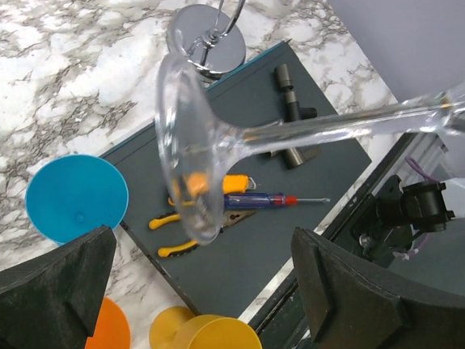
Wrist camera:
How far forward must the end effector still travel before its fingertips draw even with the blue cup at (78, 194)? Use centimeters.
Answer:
13 centimetres
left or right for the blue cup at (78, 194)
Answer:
left
